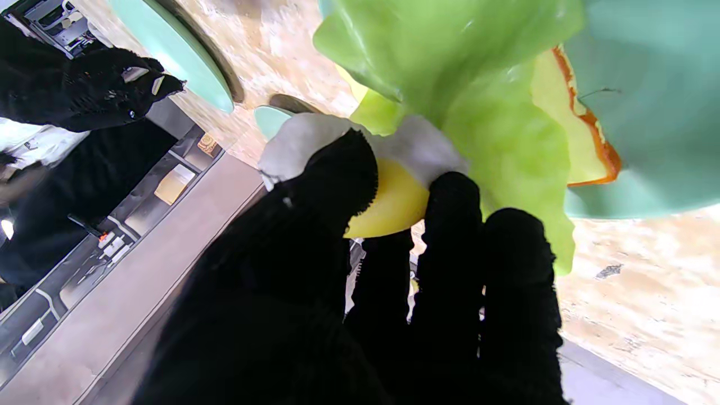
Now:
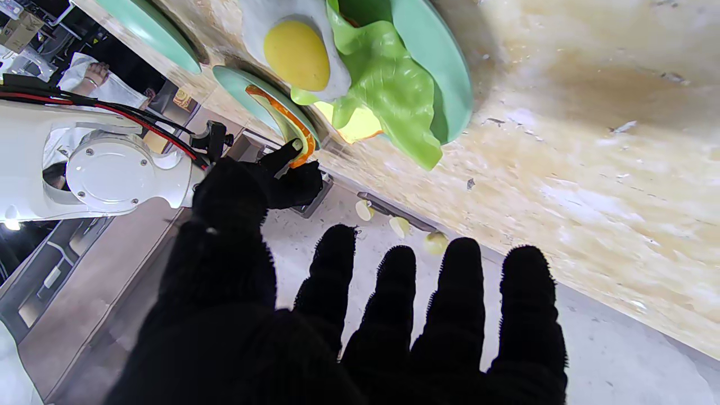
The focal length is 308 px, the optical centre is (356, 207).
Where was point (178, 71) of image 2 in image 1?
[206, 114]
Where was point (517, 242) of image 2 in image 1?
[647, 351]
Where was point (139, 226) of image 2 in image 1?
[141, 279]
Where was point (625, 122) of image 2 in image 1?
out of view
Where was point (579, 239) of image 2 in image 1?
out of view
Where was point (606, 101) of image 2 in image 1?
out of view
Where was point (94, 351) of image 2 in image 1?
out of view
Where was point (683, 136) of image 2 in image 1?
out of view
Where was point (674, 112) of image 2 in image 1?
out of view
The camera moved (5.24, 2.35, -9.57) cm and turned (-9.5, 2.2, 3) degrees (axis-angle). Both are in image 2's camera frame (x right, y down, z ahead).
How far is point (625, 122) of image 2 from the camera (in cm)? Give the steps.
In image 1: out of view, so can't triangulate
Depth by eye ≈ 15.1 cm
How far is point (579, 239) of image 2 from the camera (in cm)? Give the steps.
In image 1: out of view, so can't triangulate
Depth by eye ≈ 29.2 cm
